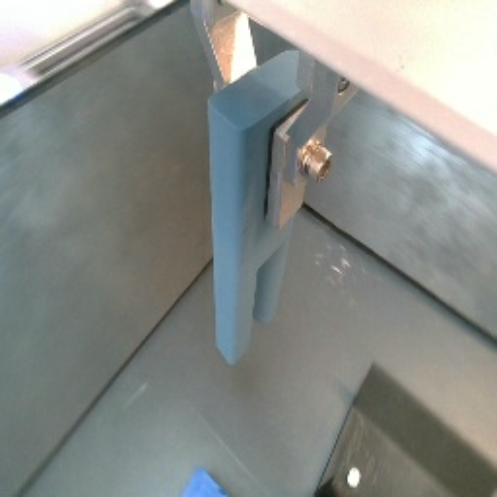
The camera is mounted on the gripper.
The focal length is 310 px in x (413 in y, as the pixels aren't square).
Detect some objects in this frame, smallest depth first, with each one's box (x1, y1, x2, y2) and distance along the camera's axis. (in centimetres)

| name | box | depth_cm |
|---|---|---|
| bright blue object | [210, 50, 303, 365] | 17.3 |
| dark gray metal bracket | [315, 367, 497, 497] | 29.0 |

